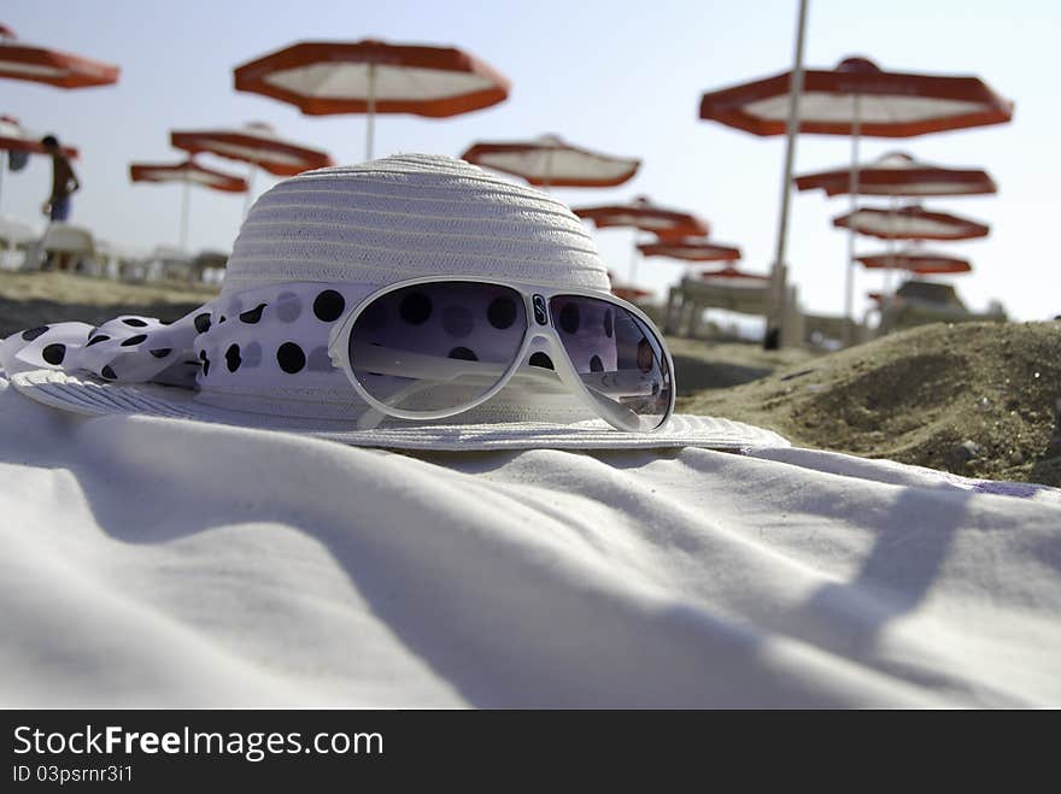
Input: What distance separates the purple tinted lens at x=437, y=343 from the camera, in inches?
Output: 22.4 in.
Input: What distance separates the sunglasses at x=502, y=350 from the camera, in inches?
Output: 22.5 in.
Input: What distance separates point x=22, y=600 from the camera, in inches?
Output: 14.6 in.
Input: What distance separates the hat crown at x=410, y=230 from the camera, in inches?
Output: 22.4 in.
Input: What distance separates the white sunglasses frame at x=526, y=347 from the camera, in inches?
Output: 22.2 in.
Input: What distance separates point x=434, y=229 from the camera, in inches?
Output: 22.4 in.
